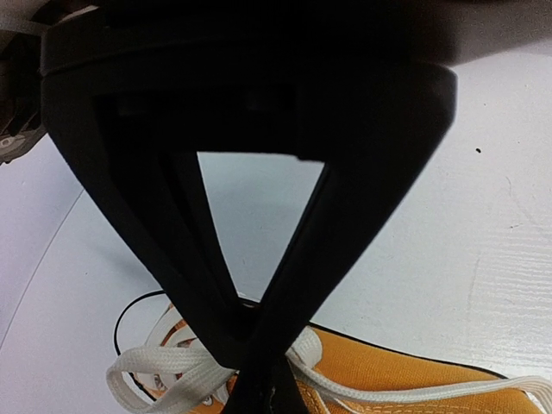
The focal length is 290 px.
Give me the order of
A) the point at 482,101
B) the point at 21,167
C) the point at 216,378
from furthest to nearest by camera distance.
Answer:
the point at 21,167 → the point at 482,101 → the point at 216,378

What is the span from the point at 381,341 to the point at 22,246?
55.5cm

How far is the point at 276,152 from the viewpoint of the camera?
0.044 m

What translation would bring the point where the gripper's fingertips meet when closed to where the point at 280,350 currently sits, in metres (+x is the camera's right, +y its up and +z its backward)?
(0.003, 0.013, 0.025)

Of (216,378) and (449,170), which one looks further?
(449,170)

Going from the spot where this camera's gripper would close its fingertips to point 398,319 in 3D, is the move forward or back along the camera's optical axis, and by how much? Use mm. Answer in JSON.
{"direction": "forward", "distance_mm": 50}

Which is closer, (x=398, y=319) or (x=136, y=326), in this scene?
(x=398, y=319)

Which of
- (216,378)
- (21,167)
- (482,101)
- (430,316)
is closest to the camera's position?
(216,378)

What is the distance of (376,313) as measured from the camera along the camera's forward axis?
152mm

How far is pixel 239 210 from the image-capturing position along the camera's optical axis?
0.246 m

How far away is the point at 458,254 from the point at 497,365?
0.070 m

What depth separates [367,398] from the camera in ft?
0.281

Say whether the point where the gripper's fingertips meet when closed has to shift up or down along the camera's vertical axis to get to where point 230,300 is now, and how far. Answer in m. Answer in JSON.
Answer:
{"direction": "up", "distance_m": 0.027}

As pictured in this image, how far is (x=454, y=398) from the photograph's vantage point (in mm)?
75

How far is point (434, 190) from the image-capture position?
178 mm

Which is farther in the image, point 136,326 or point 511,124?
point 136,326

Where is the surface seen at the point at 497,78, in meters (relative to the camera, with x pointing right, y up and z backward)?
(0.217, 0.116, -0.203)

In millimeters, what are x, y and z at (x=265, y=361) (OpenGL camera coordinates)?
(-1, -44, -72)

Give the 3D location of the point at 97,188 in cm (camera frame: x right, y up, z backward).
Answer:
(-3.0, 0.2, -4.6)

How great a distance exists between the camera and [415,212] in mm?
176

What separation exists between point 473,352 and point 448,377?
5.2 cm

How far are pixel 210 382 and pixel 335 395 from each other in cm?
4.7

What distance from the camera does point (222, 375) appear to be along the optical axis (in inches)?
3.87

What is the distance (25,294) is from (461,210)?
1.887 feet

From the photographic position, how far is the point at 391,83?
3.0cm

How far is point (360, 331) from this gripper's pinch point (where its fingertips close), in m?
0.079

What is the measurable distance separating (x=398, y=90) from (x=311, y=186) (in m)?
0.198
